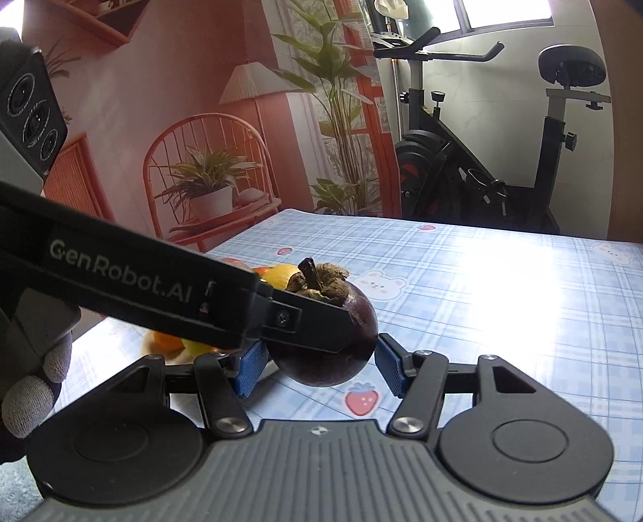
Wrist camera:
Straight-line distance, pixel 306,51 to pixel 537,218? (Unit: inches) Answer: around 37.1 in
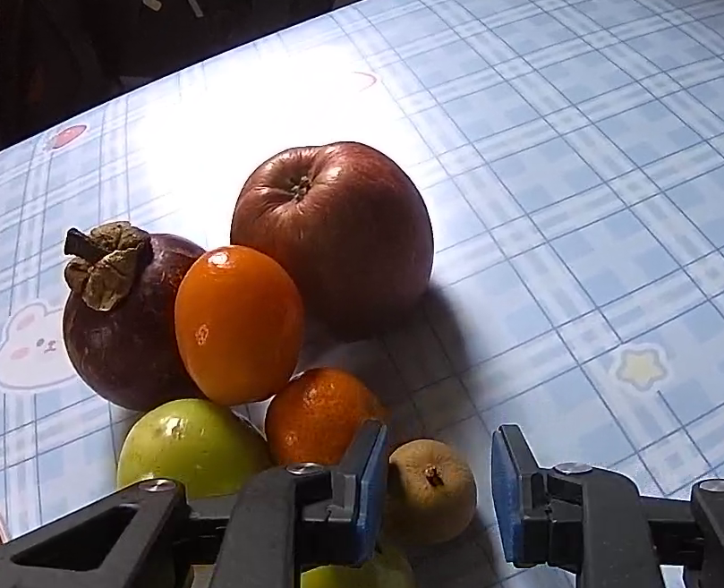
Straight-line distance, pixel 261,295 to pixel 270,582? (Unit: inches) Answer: around 4.2 in
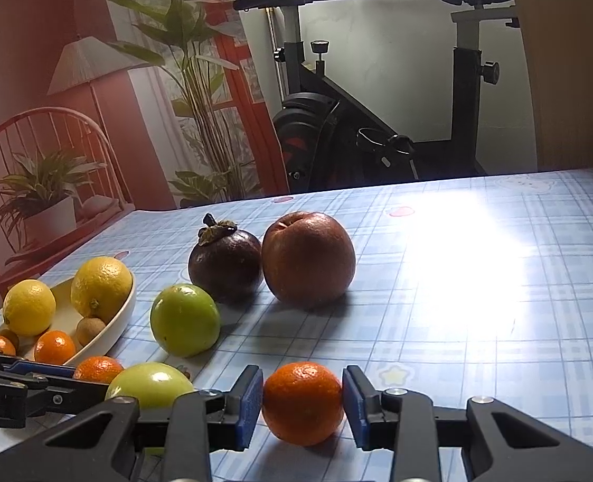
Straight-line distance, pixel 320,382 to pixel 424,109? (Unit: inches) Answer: around 50.8 in
